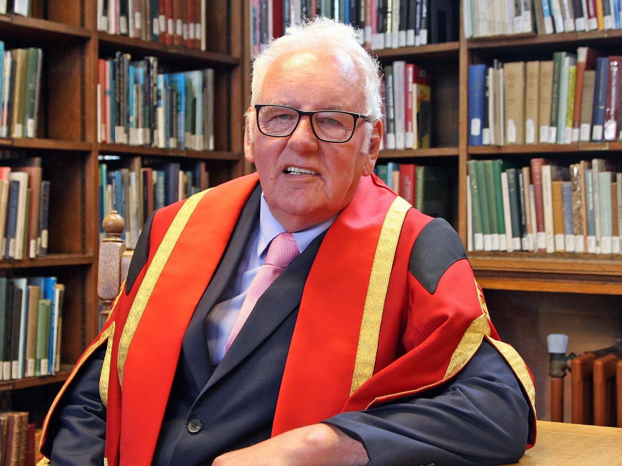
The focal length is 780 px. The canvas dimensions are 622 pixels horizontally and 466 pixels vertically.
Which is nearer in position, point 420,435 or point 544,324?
point 420,435

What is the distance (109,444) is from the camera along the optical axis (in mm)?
1456

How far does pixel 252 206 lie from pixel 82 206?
59.0 inches

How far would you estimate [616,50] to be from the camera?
293cm

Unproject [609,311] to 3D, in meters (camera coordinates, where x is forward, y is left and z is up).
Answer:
(2.96, -1.12, -0.29)

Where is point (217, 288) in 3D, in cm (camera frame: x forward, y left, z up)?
(154, 18, -11)

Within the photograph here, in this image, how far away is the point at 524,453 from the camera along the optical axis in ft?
4.20

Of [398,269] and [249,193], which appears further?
[249,193]

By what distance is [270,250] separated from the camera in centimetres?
156

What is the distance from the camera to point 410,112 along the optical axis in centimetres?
313

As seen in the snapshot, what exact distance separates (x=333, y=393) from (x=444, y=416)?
9.4 inches

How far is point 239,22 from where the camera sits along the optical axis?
3534mm

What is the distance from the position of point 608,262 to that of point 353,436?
169cm

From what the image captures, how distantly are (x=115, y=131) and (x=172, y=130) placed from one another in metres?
0.31

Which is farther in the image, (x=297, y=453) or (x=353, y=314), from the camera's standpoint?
(x=353, y=314)

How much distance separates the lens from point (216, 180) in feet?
11.9

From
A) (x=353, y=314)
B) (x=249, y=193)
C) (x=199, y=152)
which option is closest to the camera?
(x=353, y=314)

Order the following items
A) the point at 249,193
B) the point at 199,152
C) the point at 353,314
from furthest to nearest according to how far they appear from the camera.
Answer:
the point at 199,152, the point at 249,193, the point at 353,314

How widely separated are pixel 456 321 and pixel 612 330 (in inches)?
73.9

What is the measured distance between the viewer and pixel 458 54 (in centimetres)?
312

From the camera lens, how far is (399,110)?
3.14 meters

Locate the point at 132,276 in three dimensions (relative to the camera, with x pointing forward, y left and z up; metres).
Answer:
(1.62, 0.37, -0.09)

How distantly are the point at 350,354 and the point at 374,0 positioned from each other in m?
2.10
